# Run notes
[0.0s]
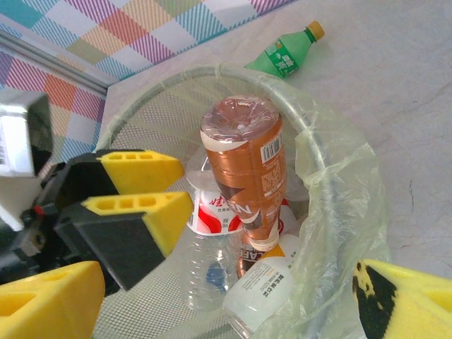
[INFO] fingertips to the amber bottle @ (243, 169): 4.0 in
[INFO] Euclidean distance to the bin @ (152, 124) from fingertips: 9.0 in
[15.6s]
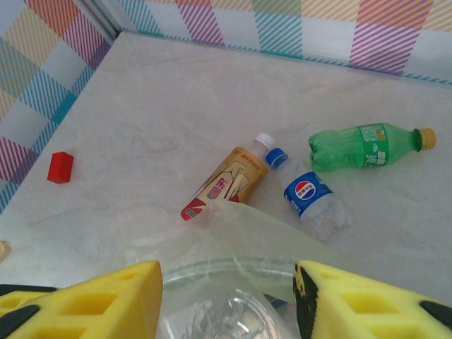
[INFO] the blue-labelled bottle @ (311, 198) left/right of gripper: Right
